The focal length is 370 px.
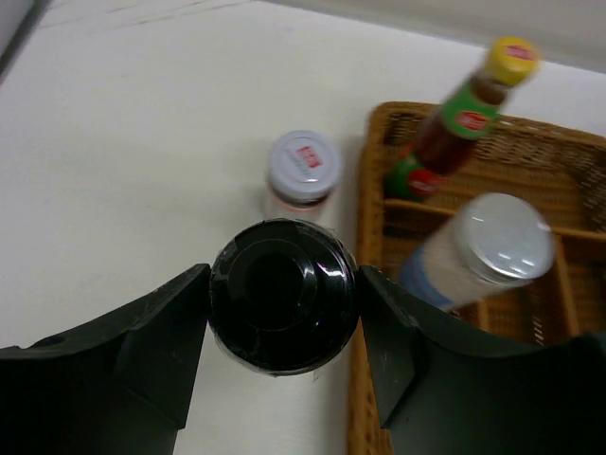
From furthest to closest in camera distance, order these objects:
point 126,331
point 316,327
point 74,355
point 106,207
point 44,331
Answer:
point 106,207
point 44,331
point 316,327
point 126,331
point 74,355

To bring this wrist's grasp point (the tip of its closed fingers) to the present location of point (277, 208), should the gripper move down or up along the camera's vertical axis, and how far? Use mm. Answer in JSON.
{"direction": "up", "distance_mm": 39}

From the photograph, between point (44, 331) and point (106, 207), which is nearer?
point (44, 331)

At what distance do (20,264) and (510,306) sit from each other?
18.75 inches

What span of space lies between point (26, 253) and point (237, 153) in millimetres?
227

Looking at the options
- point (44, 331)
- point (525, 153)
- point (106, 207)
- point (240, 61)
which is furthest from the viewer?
point (240, 61)

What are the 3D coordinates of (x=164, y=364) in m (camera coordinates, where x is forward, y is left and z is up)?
(0.100, 0.036, -0.036)

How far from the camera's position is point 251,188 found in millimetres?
397

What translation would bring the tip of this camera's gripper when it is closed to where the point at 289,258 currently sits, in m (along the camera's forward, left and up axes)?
(-0.024, -0.002, 0.008)

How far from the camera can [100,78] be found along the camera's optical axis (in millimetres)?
430

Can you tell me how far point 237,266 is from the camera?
13.0 cm

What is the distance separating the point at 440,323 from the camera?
0.281 feet

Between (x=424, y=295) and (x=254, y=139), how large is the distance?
0.25 metres

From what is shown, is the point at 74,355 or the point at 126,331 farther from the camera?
the point at 126,331

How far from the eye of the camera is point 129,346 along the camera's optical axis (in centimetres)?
7.9

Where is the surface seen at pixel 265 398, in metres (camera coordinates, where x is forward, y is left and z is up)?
(0.321, 0.027, -0.144)

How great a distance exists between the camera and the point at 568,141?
1.317 ft

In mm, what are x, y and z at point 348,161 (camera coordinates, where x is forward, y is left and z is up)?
(425, -61, 82)

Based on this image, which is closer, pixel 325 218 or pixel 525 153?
pixel 325 218

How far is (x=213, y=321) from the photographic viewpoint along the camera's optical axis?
0.420ft

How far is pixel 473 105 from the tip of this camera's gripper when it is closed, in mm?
204

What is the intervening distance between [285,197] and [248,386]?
6.60 inches

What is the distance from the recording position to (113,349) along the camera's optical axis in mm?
73

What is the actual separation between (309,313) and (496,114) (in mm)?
232

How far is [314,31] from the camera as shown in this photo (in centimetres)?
49.9

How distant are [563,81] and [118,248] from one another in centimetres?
62.4

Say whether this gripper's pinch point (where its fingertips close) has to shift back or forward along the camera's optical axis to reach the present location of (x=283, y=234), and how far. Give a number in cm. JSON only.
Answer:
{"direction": "back", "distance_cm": 1.8}
